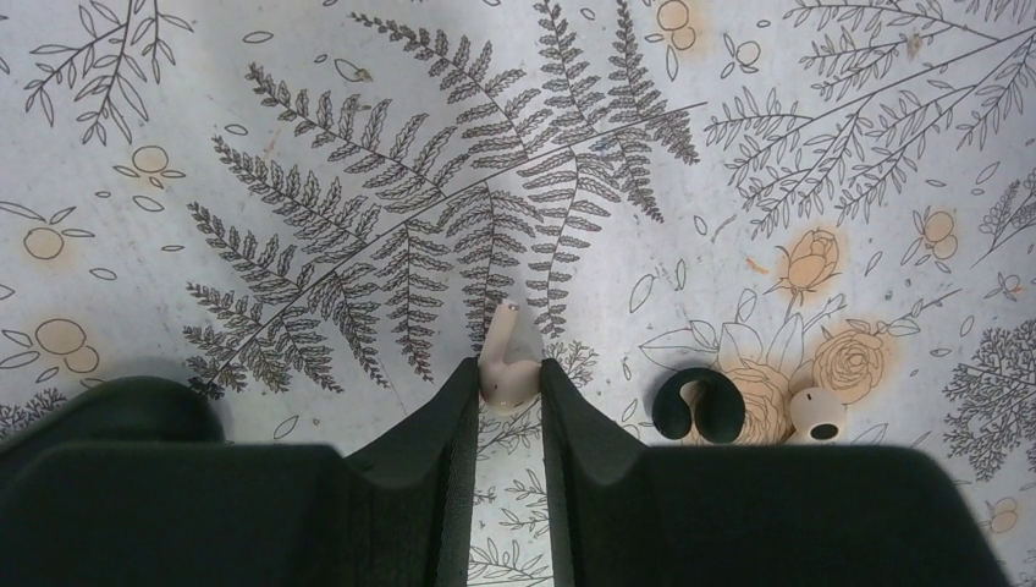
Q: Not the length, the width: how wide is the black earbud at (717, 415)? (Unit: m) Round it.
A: 0.02
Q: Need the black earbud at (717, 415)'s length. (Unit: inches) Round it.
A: 1
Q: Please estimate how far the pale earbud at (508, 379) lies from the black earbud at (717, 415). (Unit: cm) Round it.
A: 6
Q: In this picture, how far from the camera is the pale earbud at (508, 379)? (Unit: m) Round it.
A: 0.15
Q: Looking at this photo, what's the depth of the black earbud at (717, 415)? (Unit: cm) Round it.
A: 16
